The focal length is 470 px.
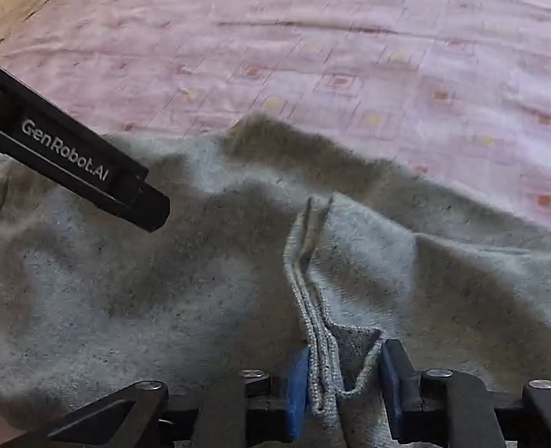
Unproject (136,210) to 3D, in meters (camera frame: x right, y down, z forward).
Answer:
(-0.051, -0.005, 0.167)

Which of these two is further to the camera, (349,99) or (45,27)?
(45,27)

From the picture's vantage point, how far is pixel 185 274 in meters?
0.26

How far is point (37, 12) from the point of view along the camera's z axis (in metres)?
0.73

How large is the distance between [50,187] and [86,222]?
4.6 cm

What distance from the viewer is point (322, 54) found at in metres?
0.40

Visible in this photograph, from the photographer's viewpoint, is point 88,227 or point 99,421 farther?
point 88,227

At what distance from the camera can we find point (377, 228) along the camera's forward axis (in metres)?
0.20

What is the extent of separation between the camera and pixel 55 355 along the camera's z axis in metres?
0.24

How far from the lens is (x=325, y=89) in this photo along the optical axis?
36.7cm

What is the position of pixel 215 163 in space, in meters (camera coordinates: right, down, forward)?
(-0.038, -0.038, 0.297)

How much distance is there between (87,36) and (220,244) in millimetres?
447

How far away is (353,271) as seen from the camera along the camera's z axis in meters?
0.19

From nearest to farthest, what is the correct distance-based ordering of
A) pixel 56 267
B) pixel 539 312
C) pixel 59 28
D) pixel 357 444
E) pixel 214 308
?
pixel 357 444 → pixel 539 312 → pixel 214 308 → pixel 56 267 → pixel 59 28

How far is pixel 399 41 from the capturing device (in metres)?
0.40

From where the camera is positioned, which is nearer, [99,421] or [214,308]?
[99,421]

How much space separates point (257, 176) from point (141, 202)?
124 millimetres

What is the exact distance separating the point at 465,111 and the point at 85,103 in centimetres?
35.3

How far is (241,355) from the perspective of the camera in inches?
8.07

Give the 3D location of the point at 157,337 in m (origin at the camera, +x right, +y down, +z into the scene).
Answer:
(-0.064, 0.059, 0.241)

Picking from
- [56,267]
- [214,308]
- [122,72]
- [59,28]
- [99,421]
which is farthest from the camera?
[59,28]

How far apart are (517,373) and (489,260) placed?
0.165 feet

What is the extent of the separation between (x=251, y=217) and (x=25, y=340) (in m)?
0.15
